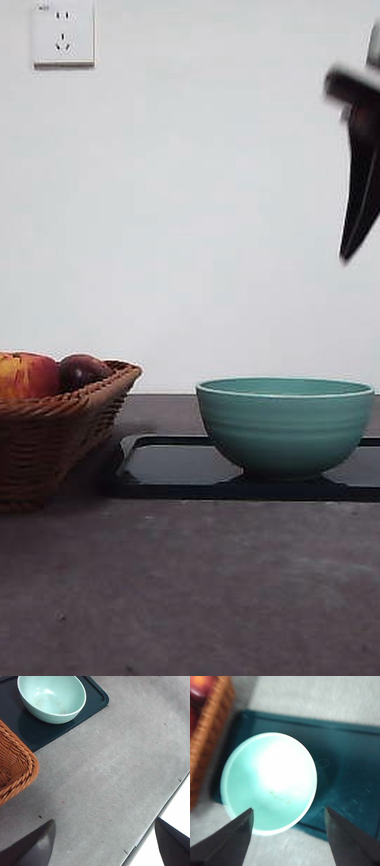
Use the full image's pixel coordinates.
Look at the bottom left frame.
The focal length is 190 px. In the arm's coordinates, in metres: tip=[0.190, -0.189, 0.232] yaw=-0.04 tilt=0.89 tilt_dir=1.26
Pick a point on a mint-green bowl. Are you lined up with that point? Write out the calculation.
Mint-green bowl: at (52, 699)
Spot straight below the gripper: (65, 858)
Offset right in the image ~ -0.059 m
Offset up in the image ~ 0.306 m
Image right, in the arm's axes = (cos(yaw), sin(yaw)) = (cos(-0.04), sin(-0.04)) = (0.999, -0.040)
Image up, in the arm's axes = (-sin(yaw), cos(yaw)) = (0.040, 0.999)
Move = offset right * image right + offset up * image up = -0.059 * (0.999, -0.040) + 0.306 * (0.040, 0.999) = (-0.047, 0.308) m
Target = tip + move = (0.190, -0.189) + (-0.047, 0.308) = (0.143, 0.119) m
Distance to move = sqrt((-0.047)**2 + 0.308**2) = 0.312 m
Lined up (within 0.02 m)? 0.312 >= 0.02, so no
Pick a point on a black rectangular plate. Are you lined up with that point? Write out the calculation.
Black rectangular plate: at (94, 696)
Spot straight below the gripper: (65, 858)
Offset right in the image ~ 0.032 m
Offset up in the image ~ 0.354 m
Image right, in the arm's axes = (cos(yaw), sin(yaw)) = (cos(-0.04), sin(-0.04)) = (0.999, -0.040)
Image up, in the arm's axes = (-sin(yaw), cos(yaw)) = (0.040, 0.999)
Move = offset right * image right + offset up * image up = 0.032 * (0.999, -0.040) + 0.354 * (0.040, 0.999) = (0.046, 0.352) m
Target = tip + move = (0.190, -0.189) + (0.046, 0.352) = (0.236, 0.163) m
Distance to move = sqrt(0.046**2 + 0.352**2) = 0.355 m
Lined up (within 0.02 m)? 0.355 >= 0.02, so no
